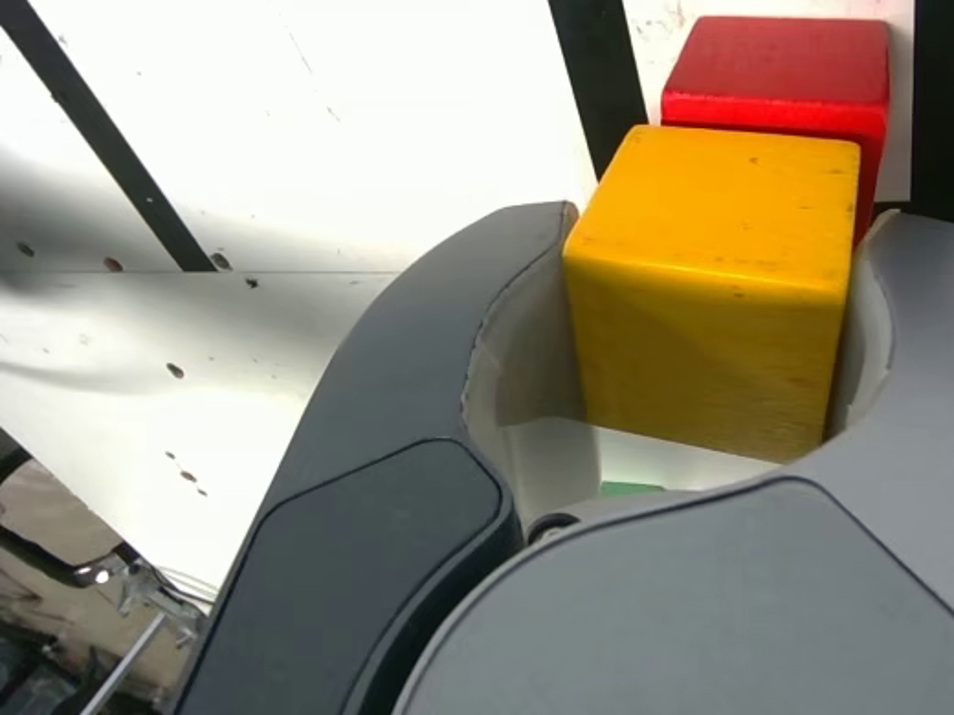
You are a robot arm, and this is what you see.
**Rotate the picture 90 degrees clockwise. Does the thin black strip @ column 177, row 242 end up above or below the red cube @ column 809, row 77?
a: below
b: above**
b: above

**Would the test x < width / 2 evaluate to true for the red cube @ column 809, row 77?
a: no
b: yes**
a: no

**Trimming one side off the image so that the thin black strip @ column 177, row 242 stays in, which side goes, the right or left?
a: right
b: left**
a: right

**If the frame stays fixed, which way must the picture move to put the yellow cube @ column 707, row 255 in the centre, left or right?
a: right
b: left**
b: left

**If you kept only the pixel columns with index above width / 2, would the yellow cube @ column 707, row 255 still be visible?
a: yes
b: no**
a: yes

